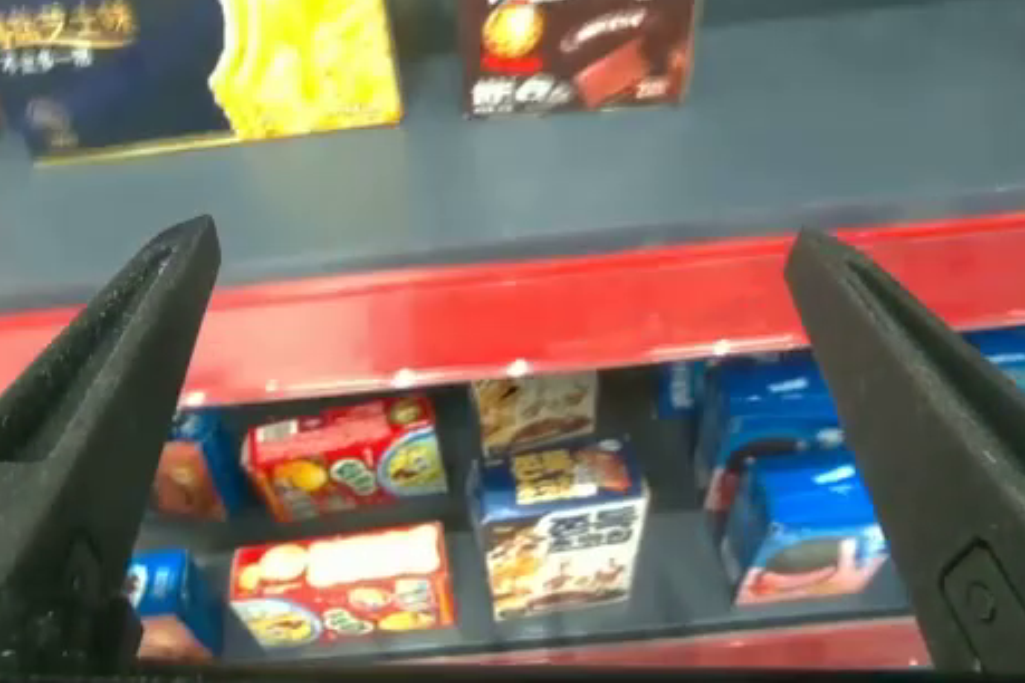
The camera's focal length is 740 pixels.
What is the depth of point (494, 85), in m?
0.298
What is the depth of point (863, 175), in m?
0.264
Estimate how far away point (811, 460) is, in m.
0.503
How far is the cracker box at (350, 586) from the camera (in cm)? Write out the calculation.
Real size ~ 15.8 cm
Edges: (231, 602), (447, 574)
Apparent size = sqrt((447 - 231)**2 + (602 - 574)**2) = 218 px
Depth = focal length * real size / apparent size = 740 * 15.8 / 218 = 53.6 cm
